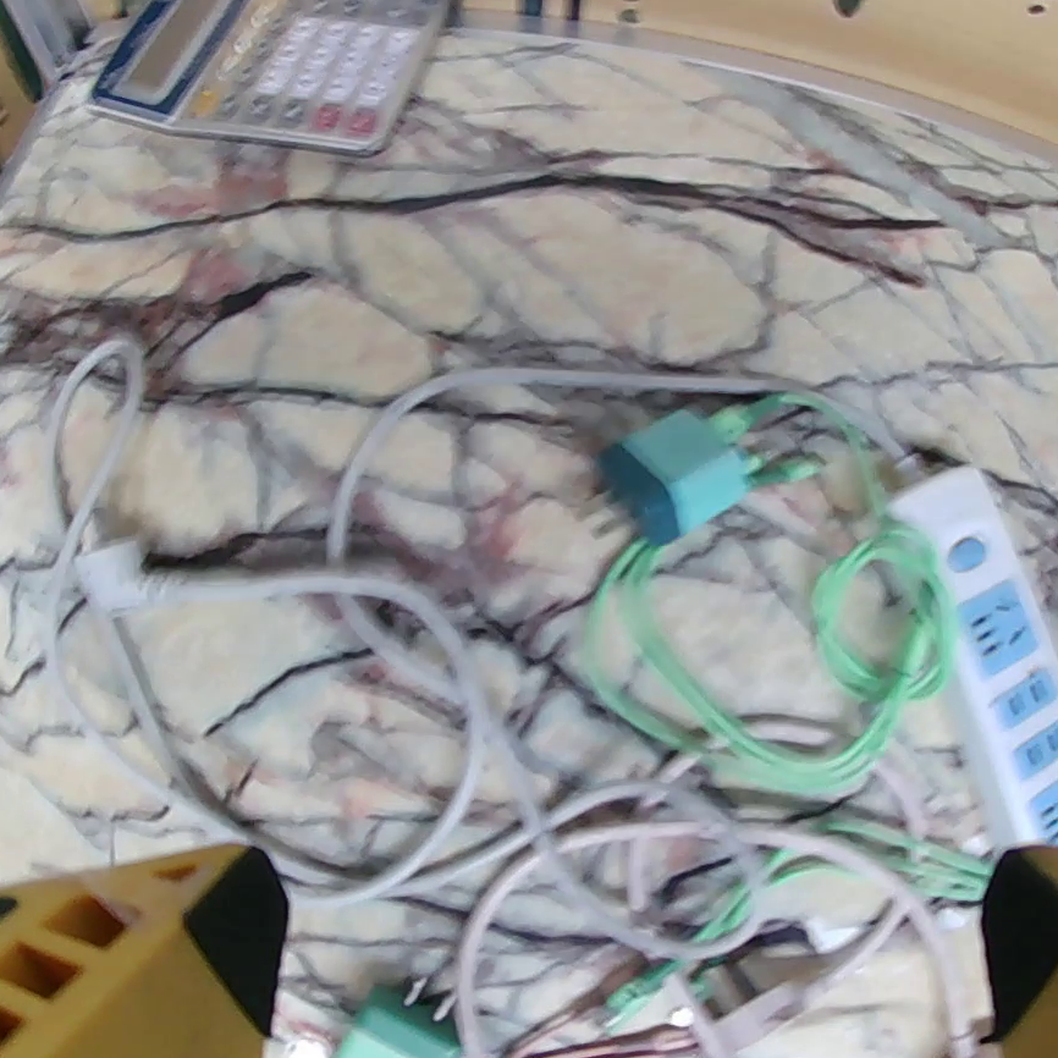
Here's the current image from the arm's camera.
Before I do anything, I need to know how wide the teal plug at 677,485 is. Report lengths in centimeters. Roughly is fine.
Approx. 5cm.
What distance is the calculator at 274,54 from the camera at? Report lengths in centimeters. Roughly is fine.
Approx. 35cm.
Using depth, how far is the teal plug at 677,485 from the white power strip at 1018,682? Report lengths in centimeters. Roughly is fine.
Approx. 17cm.
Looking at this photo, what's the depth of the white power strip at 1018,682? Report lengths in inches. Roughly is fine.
Approx. 12in.
